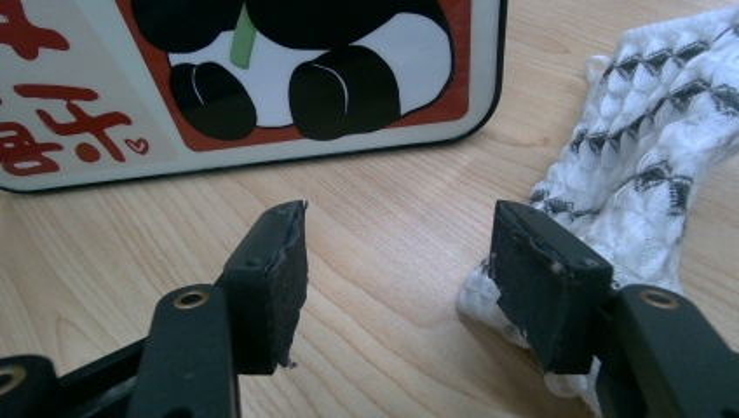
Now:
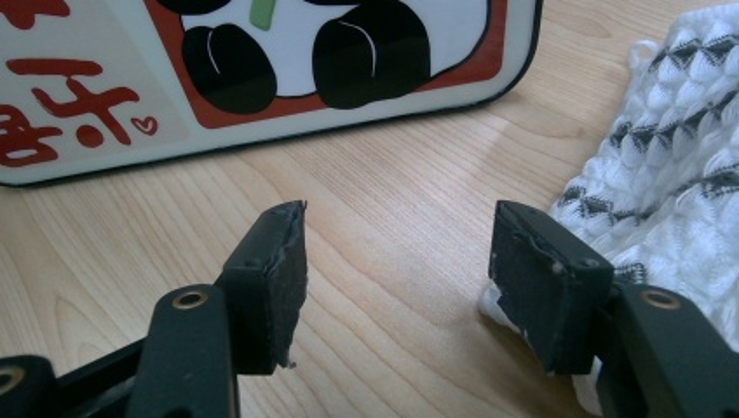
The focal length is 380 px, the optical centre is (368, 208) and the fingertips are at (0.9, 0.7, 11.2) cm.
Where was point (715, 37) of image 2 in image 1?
[652, 51]
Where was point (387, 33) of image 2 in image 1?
[358, 76]
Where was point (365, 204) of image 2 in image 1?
[348, 216]
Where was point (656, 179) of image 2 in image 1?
[608, 179]
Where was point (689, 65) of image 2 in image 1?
[633, 76]
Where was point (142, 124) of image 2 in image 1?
[134, 144]
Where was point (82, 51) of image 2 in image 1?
[81, 80]
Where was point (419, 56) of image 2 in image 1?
[388, 97]
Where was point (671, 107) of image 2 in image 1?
[620, 114]
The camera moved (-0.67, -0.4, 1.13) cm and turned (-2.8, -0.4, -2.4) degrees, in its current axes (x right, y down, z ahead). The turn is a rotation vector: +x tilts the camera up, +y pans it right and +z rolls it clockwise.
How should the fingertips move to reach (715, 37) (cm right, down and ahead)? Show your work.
Match in image 1: (652, 51)
Lens distortion: small
With the camera's turn undone = (652, 51) rotated by (2.8, 0.4, 2.4) degrees = (669, 40)
Disparity in x = 669 - 715 = -46 px
Pixels from centre = 669 - 368 = 301 px
Depth = (focal length * move right - pixels from centre * move ahead) / disparity = (380 * (-0.67) - 301 * 1.13) / (-46) = (-254.6 - 340.13) / (-46) = -594.73 / (-46) = 12.9 cm
Right of the camera: about 11.9 cm
Down from the camera: about -5.9 cm
From the fingertips = (right, down, depth) - fingertips = (11.9, -5.9, 12.9) - (0.9, 0.7, 11.2) = (11.0, -6.6, 1.7) cm
If I closed now, would that point be between the fingertips? no
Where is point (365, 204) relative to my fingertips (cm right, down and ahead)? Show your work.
Match in image 1: (348, 216)
Lens distortion: small
With the camera's turn undone = (348, 216) rotated by (2.8, 0.4, 2.4) degrees = (351, 197)
Disparity in x = 351 - 365 = -14 px
Pixels from centre = 351 - 368 = -17 px
Depth = (focal length * move right - pixels from centre * move ahead) / disparity = (380 * (-0.67) - (-17) * 1.13) / (-14) = (-254.6 - (-19.21)) / (-14) = -235.39 / (-14) = 16.8 cm
Right of the camera = (x - centre x) * depth / focal length = (365 - 368) * 16.8 / 380 = -0.1 cm
Down from the camera = (y - centre y) * depth / focal length = (204 - 208) * 16.8 / 380 = -0.2 cm
From the fingertips = (right, down, depth) - fingertips = (-0.1, -0.2, 16.8) - (0.9, 0.7, 11.2) = (-1.0, -0.9, 5.6) cm
If I closed now, would that point be between the fingertips? no
